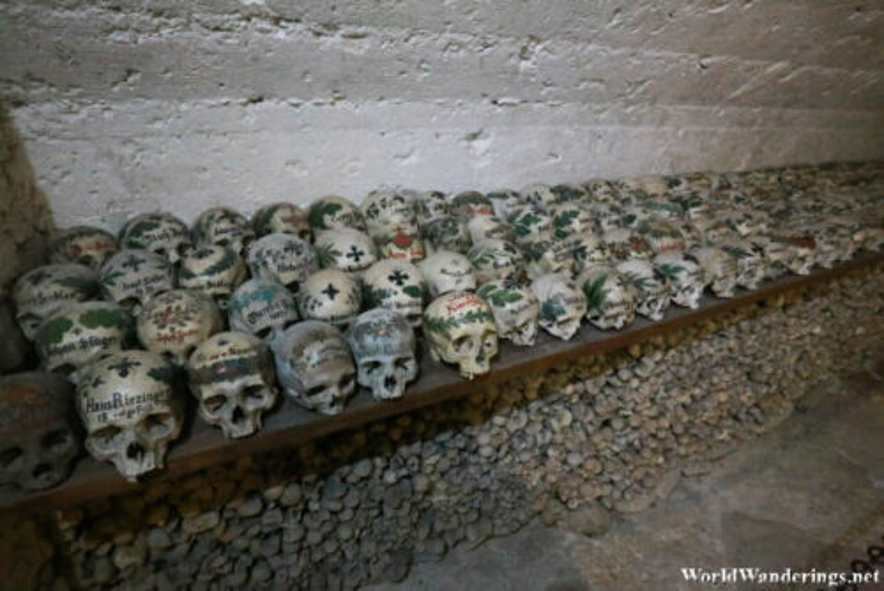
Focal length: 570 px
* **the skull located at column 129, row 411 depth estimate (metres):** 0.717
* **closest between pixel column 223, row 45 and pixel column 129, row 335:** pixel column 129, row 335
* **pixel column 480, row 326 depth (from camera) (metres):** 0.920
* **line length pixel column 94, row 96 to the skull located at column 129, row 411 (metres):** 0.612
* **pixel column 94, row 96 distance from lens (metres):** 1.000
